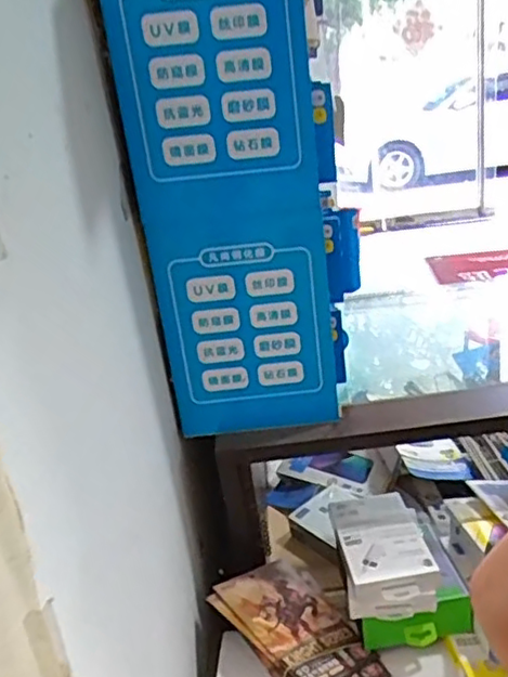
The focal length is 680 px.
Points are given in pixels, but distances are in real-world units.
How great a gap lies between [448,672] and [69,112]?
752 millimetres

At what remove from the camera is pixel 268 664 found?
2.679 feet

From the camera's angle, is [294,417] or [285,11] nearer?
[285,11]

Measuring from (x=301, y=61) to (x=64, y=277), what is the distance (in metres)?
0.350

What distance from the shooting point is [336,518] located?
0.932 m

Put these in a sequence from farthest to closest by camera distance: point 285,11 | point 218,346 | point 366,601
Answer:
point 218,346 > point 366,601 > point 285,11

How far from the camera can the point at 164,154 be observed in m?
0.794

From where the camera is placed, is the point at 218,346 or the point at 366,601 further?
the point at 218,346

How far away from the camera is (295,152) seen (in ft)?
2.560

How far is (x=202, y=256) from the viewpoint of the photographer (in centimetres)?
84.2

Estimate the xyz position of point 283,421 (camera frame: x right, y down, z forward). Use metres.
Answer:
(0.041, 0.114, 0.928)

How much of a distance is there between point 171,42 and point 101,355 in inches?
13.61

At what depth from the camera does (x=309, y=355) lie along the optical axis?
2.920 feet

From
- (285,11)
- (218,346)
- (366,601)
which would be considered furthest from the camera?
(218,346)

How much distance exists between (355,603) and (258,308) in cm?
38.1

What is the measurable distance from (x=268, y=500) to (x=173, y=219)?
0.611m

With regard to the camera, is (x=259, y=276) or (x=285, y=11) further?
(x=259, y=276)

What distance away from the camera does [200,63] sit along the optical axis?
747 millimetres

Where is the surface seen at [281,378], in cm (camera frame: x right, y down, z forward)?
(3.7, 5.3, 90.0)

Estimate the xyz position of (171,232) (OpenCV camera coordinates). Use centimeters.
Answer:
(-9.7, -12.7, 83.2)

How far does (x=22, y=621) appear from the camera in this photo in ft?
1.378

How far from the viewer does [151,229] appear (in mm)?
830

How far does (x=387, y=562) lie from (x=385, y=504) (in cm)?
13.0
